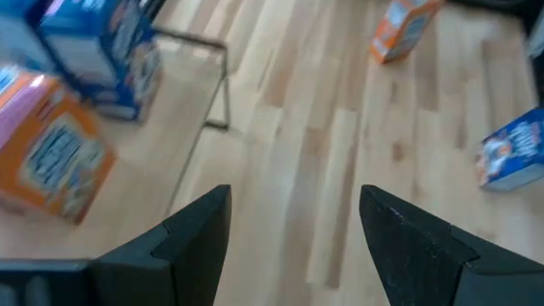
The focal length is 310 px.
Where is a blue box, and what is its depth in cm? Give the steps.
Pixel: (528, 151)
Edge pixels: (515, 120), (537, 178)
Size in the image = √((537 − 515)² + (178 − 120)²) = 62 px
Real size ≈ 8.3 cm
Distance from the camera = focal length × real size / size in the image = 310 × 8.3 / 62 = 41.5 cm
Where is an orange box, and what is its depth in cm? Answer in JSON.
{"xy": [415, 5], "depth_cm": 47.2}
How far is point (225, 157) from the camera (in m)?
0.465
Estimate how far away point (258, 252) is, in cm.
40.9
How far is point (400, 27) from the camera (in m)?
0.500
